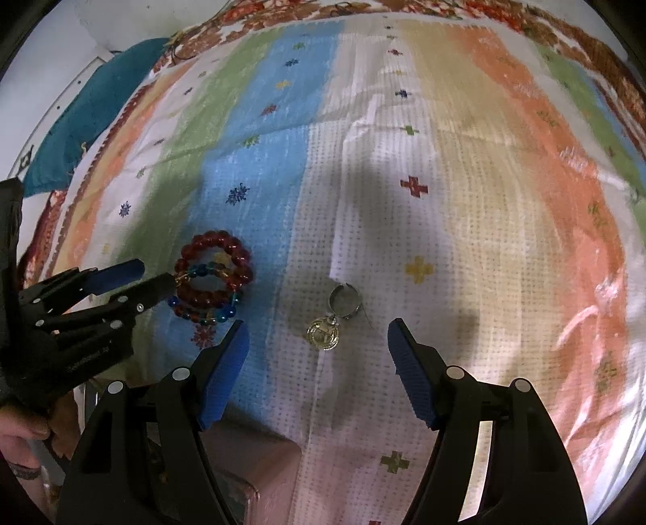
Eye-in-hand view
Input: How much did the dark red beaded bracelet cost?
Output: Can't tell from the photo.
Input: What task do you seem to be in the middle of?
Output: It looks like jewelry lying on a striped cloth is being picked up or sorted with grippers.
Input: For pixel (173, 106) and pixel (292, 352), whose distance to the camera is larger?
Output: Pixel (173, 106).
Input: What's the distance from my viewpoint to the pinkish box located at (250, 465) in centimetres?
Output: Approximately 8.8 centimetres.
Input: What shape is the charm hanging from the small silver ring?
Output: The charm is round, like a small disc.
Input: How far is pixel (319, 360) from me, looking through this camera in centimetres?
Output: Approximately 13.6 centimetres.
